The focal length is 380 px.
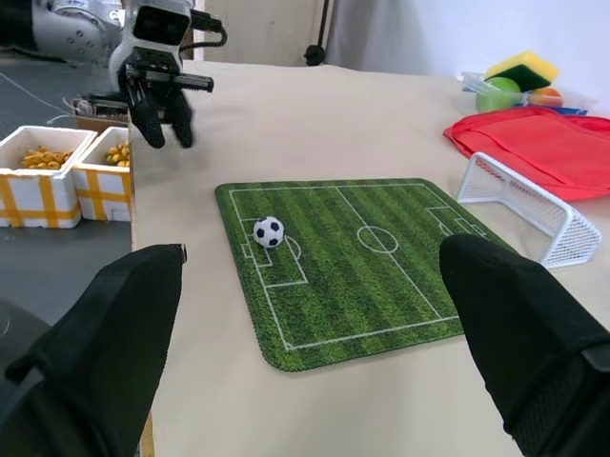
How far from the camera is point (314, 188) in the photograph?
359 mm

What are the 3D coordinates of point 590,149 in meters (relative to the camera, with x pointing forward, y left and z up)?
(0.482, -0.378, 0.102)

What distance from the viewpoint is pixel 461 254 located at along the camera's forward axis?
8.7 cm

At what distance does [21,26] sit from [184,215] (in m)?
0.243

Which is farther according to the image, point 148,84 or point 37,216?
point 37,216

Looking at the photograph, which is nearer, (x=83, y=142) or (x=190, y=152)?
(x=190, y=152)

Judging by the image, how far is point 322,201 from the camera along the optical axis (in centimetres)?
34.0

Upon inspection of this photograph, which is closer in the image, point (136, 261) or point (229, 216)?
point (136, 261)

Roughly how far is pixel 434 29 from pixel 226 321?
1105mm

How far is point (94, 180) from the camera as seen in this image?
1431 mm

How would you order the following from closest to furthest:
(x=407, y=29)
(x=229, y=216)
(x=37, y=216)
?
(x=229, y=216), (x=407, y=29), (x=37, y=216)

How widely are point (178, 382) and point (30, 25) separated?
0.359 meters

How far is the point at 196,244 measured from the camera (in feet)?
0.872

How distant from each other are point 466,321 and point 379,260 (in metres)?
0.189

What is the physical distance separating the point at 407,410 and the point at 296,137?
35.6 cm

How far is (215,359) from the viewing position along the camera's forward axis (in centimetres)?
19.1

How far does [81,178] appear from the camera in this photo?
1.420m

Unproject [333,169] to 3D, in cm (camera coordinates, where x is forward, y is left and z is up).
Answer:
(40.2, -3.5, 6.1)

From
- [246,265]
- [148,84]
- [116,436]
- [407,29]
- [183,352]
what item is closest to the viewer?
[116,436]

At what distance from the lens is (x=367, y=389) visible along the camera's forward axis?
0.187 metres

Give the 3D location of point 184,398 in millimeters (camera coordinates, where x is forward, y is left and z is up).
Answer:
(172, 53, -79)

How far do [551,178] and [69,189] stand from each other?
4.969ft

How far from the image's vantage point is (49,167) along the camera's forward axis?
4.871ft
